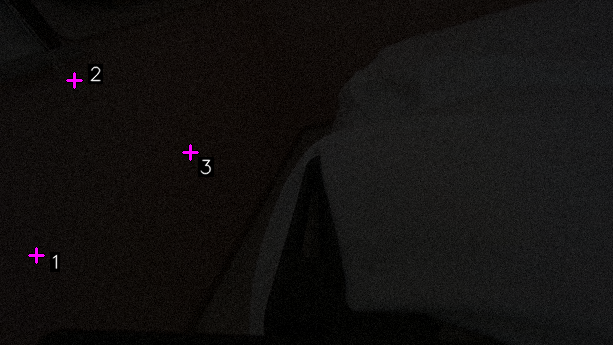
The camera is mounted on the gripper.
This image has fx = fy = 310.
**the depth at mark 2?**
Roughly 0.93 metres

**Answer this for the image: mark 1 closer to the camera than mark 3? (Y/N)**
Y

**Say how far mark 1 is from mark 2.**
Roughly 0.51 metres

